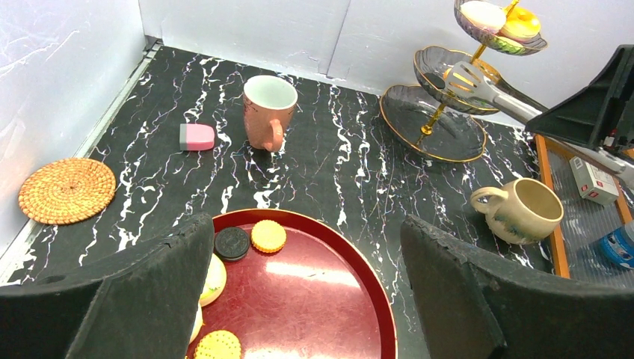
When the yellow cookie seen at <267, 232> is moved to the red tray seen at <302, 304>, is the motion up or down in the image? -> down
As seen in the picture, which way should the gripper move horizontally to close the gap between itself and the yellow cookie? -> left
